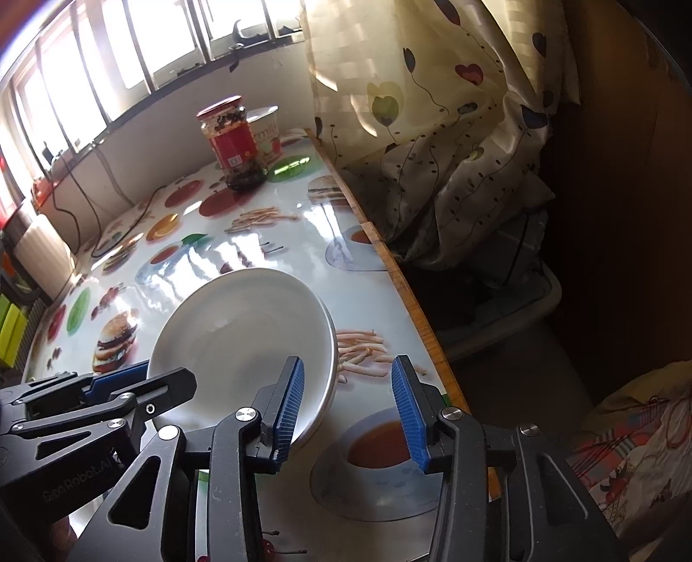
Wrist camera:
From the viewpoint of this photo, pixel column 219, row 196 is fourteen inches away.
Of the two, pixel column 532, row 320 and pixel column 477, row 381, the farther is pixel column 477, row 381.
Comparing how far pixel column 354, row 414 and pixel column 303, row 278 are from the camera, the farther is pixel column 303, row 278.
